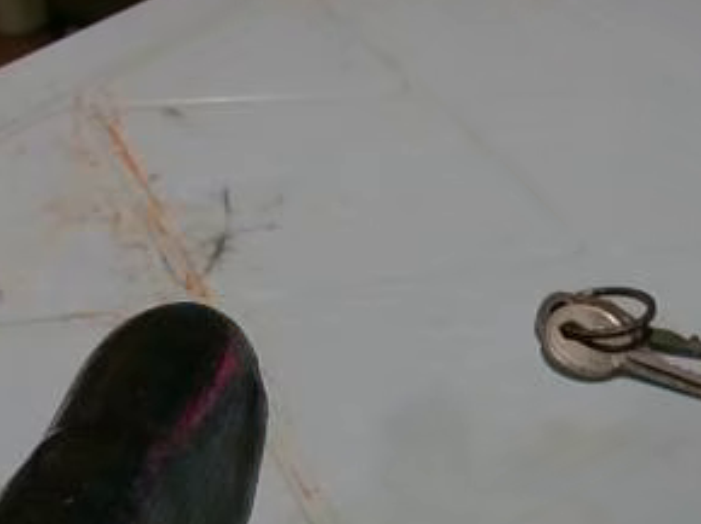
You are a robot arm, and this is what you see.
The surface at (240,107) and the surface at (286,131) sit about 2.1 cm from each other.
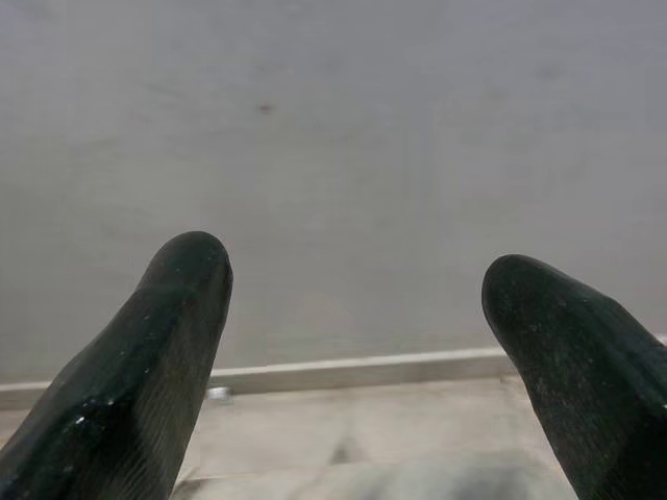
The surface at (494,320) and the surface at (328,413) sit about 83.6 cm from each other.
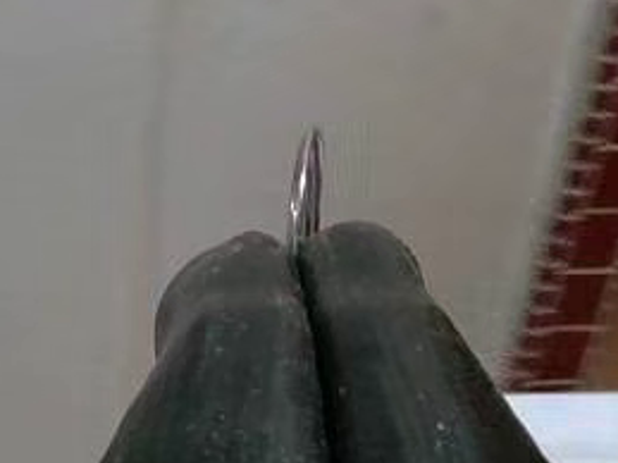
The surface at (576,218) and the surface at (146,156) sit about 31.2 cm from each other.
